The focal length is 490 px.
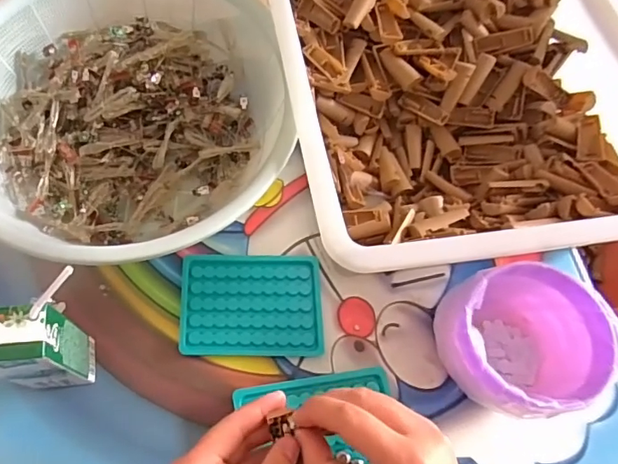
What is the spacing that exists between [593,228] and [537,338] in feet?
0.383

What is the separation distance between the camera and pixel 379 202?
517 mm

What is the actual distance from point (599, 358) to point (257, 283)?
0.274 meters

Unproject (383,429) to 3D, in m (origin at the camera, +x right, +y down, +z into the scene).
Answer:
(0.038, 0.109, 0.287)

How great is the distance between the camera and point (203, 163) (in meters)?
0.498

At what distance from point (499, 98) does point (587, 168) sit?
105mm

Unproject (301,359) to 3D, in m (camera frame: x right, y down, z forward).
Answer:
(-0.011, 0.115, 0.457)

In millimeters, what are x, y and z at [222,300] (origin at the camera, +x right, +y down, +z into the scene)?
(-84, 64, 459)

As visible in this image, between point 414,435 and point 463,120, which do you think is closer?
point 414,435

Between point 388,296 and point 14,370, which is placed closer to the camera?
point 14,370

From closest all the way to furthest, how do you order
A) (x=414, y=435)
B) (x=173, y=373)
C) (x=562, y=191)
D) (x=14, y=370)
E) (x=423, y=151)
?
(x=414, y=435), (x=14, y=370), (x=173, y=373), (x=562, y=191), (x=423, y=151)

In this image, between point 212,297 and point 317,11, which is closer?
point 212,297

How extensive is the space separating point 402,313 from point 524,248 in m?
0.126

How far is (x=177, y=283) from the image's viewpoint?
46.1 centimetres

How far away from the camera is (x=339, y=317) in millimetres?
478

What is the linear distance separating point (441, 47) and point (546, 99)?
0.114 meters

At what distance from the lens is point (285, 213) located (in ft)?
1.680

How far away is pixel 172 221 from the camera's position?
0.480 m

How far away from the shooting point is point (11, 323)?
304mm

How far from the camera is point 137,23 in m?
0.514

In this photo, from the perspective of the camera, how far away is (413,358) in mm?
473

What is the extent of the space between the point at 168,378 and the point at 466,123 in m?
0.382

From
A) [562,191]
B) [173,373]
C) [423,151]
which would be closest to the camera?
[173,373]
